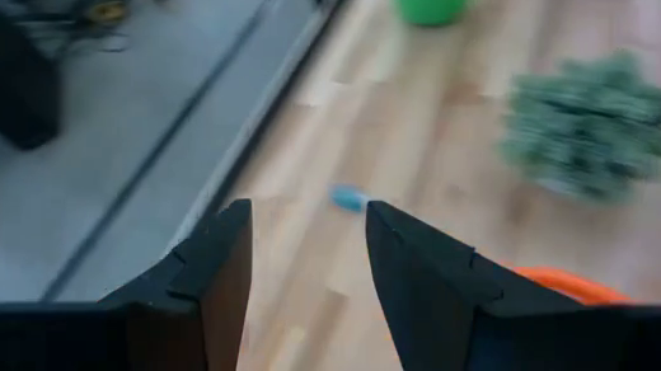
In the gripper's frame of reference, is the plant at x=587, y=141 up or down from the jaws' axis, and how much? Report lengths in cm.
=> It's 6.2 cm down in the gripper's frame.
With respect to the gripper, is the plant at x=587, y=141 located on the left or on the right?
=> Right!
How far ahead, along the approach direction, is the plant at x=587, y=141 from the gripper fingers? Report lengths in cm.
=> Estimated 24.1 cm.
